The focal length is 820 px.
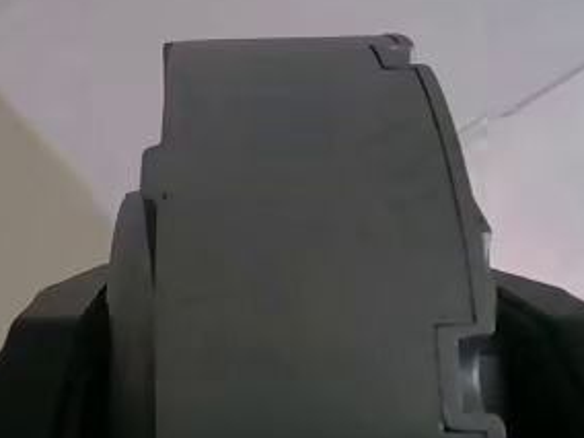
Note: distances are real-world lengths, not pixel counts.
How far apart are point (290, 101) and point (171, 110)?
0.042 feet

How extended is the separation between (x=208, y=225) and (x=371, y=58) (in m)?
0.03

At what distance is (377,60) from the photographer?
9.5cm

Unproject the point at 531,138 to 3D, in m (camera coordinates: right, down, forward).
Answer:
(0.230, -0.078, 0.803)

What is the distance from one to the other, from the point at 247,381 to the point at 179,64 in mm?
41

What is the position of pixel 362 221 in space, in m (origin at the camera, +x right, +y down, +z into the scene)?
(0.007, 0.000, 0.077)

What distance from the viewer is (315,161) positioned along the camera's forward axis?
0.08m

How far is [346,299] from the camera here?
7.2cm

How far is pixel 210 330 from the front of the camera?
7.0 cm

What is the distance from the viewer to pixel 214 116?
0.282 feet

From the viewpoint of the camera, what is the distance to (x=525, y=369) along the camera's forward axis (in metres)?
0.08

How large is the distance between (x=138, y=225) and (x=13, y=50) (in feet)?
1.93

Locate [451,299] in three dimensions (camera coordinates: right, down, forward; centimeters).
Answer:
(1.4, 0.7, 7.3)

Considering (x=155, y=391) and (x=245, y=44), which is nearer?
(x=155, y=391)

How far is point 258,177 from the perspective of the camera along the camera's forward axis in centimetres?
8.0

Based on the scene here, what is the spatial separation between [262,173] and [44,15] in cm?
58.3

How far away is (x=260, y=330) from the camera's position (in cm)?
7.0

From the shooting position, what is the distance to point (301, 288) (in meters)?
0.07

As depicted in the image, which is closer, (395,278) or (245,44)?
(395,278)

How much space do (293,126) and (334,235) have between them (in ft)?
0.05
